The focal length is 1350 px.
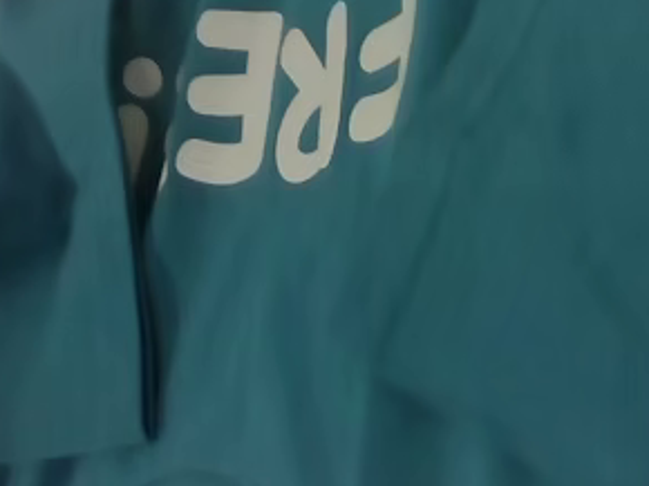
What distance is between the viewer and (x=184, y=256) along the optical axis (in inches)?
16.35

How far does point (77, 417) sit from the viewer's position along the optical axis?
431mm

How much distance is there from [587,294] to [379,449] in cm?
6.7

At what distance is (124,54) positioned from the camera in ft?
1.503

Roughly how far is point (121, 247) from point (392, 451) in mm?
150

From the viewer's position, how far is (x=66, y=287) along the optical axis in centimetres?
44.7

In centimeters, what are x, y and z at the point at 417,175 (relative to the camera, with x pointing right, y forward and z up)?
(2.2, 32.1, 1.6)

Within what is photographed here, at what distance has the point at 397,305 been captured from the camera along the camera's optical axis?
31.5 cm

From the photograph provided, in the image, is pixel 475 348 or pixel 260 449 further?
pixel 260 449

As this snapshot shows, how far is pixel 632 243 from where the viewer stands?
264 millimetres

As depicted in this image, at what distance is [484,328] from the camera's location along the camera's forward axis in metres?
0.291

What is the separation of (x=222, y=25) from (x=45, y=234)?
0.100 meters

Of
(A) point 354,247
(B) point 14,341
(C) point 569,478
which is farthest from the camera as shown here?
(B) point 14,341

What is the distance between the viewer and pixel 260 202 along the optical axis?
39.2 cm

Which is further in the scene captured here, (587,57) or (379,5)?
(379,5)

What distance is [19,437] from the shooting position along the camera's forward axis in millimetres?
457

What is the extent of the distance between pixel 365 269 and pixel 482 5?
0.228 feet

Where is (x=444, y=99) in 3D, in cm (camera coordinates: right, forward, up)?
(2.8, 32.1, 3.4)

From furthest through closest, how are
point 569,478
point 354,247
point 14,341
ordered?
point 14,341 → point 354,247 → point 569,478

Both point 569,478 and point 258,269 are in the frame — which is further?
point 258,269

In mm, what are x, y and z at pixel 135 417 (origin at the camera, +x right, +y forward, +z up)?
(-55, 407, -51)

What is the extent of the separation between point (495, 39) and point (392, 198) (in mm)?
46

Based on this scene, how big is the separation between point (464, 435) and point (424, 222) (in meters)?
0.053
